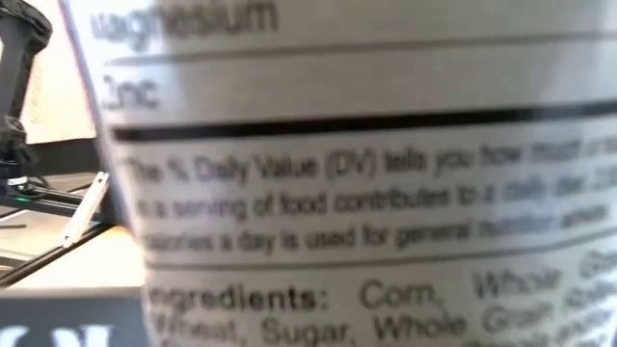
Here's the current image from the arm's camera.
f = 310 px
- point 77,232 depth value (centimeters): 57.9
